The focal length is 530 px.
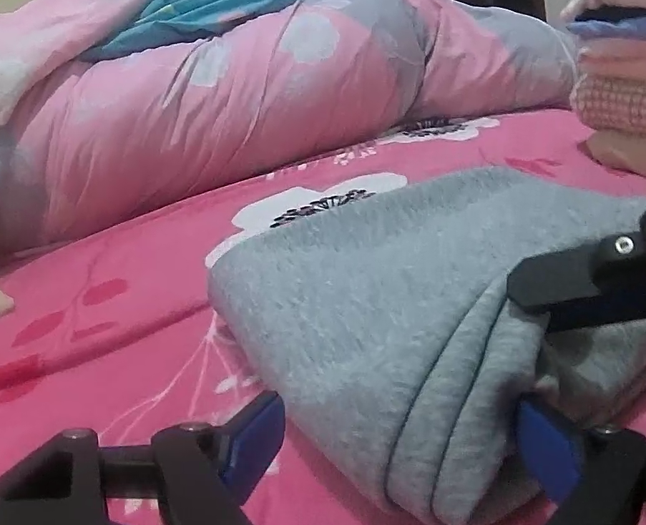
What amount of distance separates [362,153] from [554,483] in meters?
0.682

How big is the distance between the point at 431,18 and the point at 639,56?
46.9cm

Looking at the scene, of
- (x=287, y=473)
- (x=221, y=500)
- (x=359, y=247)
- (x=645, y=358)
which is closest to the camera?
(x=221, y=500)

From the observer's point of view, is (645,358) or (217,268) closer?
(645,358)

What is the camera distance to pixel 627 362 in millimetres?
177

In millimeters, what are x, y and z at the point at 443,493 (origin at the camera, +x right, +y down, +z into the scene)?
(34, 69, 145)

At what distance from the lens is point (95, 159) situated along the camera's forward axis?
0.592m

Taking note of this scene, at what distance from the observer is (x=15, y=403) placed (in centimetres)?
30.2

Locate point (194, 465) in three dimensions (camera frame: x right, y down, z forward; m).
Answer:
(-0.024, 0.036, 0.088)

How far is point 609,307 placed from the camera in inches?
5.69

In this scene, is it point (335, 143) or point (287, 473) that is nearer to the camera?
point (287, 473)

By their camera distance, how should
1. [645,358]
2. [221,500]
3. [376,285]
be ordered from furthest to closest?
[376,285] > [645,358] > [221,500]

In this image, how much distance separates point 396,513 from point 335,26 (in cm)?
73.1

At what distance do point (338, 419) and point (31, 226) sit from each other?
21.88 inches

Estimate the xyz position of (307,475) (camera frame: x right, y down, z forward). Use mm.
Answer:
(-8, 86, 206)

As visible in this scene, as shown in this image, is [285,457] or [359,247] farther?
[359,247]

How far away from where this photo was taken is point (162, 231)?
57.6 centimetres

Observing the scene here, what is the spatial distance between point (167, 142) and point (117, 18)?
27.9 cm

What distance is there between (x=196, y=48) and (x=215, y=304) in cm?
51.1

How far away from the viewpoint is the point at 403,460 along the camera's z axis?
15.7 centimetres

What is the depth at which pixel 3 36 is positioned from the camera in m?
0.577

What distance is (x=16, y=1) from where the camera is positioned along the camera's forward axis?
1.740m

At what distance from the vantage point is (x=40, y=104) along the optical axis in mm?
574
